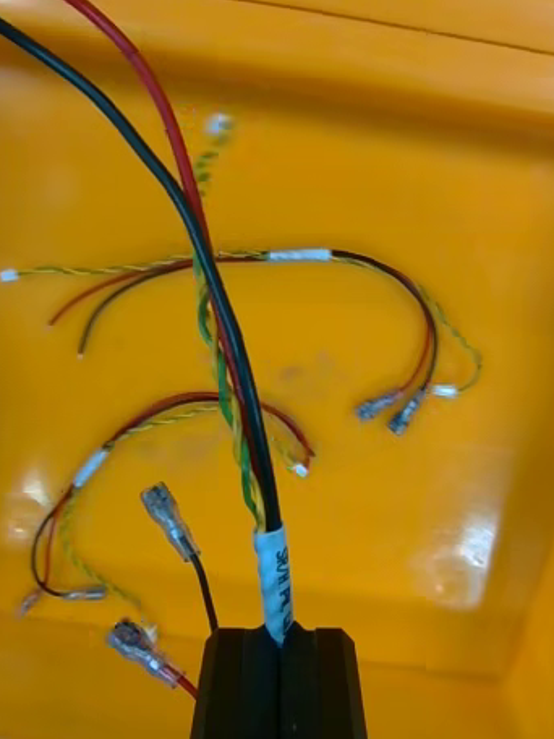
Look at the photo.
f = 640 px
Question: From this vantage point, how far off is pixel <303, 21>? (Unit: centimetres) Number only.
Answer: 16.5

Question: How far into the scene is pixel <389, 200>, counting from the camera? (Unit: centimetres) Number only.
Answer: 24.4

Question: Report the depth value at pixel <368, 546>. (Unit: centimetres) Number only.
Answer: 30.7

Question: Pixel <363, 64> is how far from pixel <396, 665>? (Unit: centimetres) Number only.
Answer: 29.1

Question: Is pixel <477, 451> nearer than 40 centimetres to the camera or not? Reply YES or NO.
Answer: YES.

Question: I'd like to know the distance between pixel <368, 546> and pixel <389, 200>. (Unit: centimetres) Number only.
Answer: 16.2

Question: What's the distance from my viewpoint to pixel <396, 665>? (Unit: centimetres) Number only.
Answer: 33.5

